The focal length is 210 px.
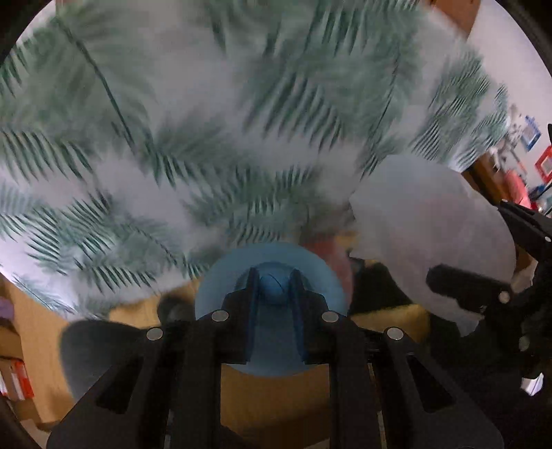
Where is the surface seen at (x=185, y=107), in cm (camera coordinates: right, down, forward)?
(-5.3, -7.1, 10.4)

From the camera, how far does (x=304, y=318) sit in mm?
78

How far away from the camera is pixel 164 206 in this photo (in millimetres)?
166

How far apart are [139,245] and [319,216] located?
0.233 m

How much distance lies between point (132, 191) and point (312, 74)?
156mm

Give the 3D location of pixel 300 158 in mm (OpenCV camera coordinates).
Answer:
(23, -61, 183)

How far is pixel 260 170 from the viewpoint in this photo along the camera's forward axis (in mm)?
180

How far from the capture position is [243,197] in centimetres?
20.4

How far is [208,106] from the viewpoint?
0.110m

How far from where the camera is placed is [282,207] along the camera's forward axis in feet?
0.800

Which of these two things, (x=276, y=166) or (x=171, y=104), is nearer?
(x=171, y=104)

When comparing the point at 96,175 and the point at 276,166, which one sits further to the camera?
the point at 276,166

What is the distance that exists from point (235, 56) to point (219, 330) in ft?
0.428

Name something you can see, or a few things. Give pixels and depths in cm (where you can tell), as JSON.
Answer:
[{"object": "wooden floor", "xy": [276, 408]}, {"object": "round blue lid", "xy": [216, 288]}, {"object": "palm-leaf tablecloth", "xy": [207, 138], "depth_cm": 13.2}, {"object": "bag", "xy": [431, 235]}]

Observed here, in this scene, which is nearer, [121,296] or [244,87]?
[244,87]

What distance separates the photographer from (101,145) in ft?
0.313

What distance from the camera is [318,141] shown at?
6.73 inches

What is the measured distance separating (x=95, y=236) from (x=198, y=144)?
0.136 metres
